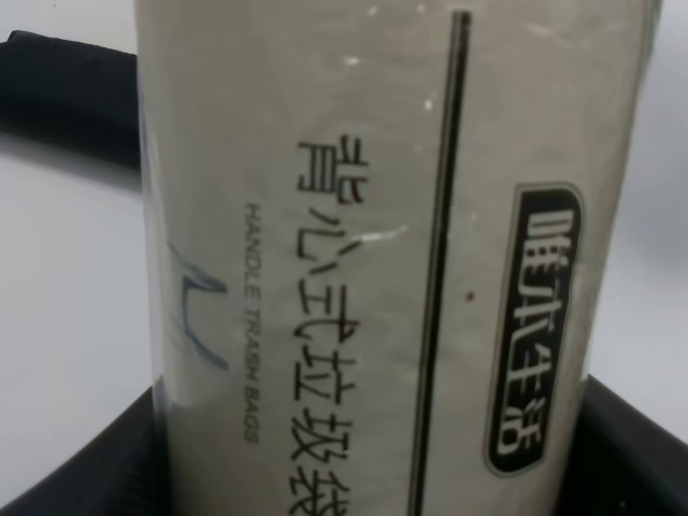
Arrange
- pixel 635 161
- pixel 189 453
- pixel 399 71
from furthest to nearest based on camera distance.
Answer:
pixel 635 161
pixel 189 453
pixel 399 71

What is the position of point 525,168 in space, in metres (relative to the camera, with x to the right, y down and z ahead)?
(0.016, -0.008, 0.060)

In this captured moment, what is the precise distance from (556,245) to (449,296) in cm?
1.3

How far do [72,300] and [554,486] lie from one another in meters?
0.34

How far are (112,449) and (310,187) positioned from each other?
4.3 centimetres

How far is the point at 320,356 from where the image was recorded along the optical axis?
6.1 cm

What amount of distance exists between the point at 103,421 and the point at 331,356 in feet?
1.05

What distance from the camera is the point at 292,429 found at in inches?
2.53

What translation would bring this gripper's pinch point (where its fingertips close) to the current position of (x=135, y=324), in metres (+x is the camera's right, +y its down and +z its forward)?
(-0.120, 0.008, 0.244)

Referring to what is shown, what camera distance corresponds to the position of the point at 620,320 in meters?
0.35

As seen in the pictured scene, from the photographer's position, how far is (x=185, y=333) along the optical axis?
67 mm

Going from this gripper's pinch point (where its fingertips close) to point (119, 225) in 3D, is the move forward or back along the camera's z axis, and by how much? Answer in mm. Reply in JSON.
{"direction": "forward", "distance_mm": 264}

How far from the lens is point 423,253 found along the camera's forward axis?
5.8 cm

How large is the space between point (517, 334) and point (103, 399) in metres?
0.33

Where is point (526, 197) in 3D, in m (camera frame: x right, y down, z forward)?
(0.017, -0.006, 0.061)

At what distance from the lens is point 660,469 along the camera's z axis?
72 mm

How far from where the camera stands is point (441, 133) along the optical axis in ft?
0.18

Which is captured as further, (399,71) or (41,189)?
(41,189)

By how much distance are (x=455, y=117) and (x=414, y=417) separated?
29mm

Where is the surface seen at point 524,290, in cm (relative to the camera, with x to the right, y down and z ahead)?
(1.7, 0.3, 6.4)

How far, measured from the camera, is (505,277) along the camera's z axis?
63mm

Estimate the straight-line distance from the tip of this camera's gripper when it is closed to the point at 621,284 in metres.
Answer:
0.28

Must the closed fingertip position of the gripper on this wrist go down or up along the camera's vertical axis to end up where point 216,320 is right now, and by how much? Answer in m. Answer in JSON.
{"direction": "up", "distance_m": 0.022}

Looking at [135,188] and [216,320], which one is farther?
[135,188]

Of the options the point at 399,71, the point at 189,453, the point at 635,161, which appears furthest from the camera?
the point at 635,161

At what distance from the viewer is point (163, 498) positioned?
0.08 meters

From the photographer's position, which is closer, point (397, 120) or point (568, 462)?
point (397, 120)
